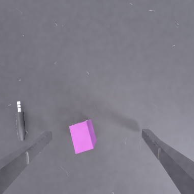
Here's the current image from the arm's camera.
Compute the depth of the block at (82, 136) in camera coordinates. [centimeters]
10.0 cm
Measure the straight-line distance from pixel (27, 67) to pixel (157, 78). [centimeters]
17.6 cm
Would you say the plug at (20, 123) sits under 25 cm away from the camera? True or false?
True
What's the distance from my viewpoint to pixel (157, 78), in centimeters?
12.7 cm
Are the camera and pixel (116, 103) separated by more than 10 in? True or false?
False
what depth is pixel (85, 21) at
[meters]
0.150 m
